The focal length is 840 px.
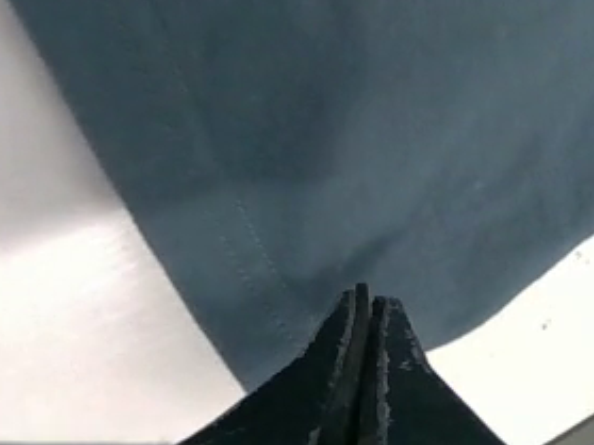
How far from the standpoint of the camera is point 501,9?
174mm

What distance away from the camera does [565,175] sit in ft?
0.649

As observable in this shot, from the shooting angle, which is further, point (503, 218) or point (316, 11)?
point (503, 218)

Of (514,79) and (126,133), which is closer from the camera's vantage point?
(126,133)

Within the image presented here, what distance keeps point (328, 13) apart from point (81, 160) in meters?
0.055

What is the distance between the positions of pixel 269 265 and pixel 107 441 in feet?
0.203

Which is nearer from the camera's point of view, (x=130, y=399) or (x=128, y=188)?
(x=128, y=188)

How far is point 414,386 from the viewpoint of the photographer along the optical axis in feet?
0.325

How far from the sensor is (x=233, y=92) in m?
0.164

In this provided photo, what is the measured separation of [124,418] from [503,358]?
0.350ft

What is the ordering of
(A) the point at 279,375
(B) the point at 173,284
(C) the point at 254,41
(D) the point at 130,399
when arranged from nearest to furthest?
(A) the point at 279,375 < (C) the point at 254,41 < (B) the point at 173,284 < (D) the point at 130,399

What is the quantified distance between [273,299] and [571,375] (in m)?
0.116

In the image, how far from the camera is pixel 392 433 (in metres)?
0.085

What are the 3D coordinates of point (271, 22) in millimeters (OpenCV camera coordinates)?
(-5, -38, 159)

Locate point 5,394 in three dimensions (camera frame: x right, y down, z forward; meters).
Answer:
(-0.063, 0.037, 0.190)

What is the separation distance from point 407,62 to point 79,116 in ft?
0.215

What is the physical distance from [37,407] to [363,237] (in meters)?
0.082

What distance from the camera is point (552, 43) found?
0.182 meters

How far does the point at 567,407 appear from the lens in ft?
0.866

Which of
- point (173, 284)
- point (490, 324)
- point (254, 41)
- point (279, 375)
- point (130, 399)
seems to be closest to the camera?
point (279, 375)

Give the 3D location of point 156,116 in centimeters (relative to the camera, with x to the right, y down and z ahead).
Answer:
(-2.6, -2.0, 16.2)

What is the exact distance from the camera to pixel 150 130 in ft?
0.537

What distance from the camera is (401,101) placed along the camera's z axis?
17.7 centimetres
